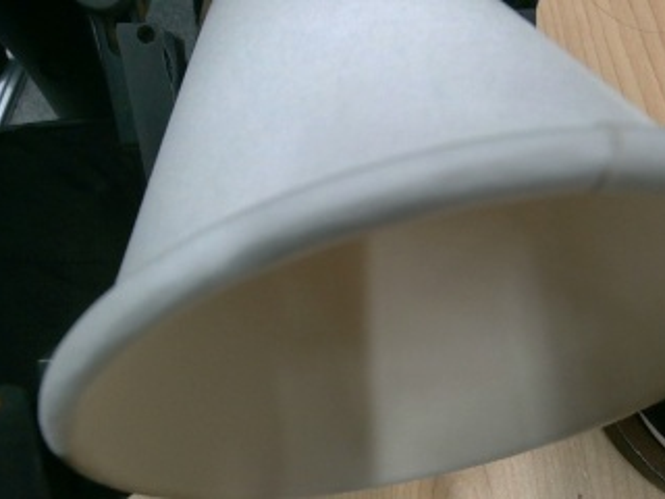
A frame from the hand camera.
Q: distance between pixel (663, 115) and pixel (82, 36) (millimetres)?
410
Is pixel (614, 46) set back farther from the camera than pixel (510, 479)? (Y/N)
Y
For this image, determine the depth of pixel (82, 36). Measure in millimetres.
372
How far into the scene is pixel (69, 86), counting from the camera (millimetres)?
410
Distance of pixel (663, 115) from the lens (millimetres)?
211
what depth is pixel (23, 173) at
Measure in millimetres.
225
